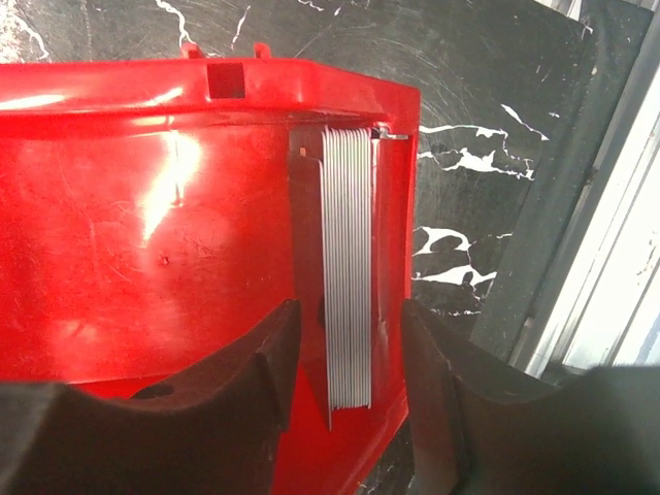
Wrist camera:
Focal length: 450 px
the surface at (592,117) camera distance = 20.2 centimetres.
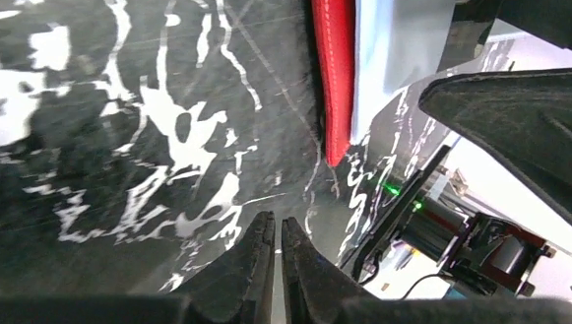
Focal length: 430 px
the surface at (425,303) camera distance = 3.4 centimetres.
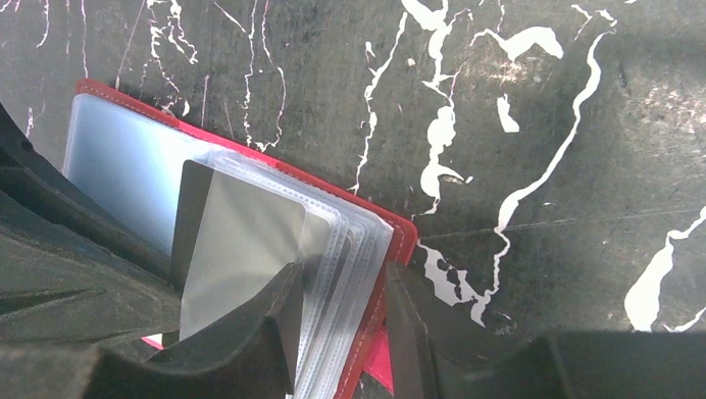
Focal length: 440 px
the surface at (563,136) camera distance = 12.5 centimetres.
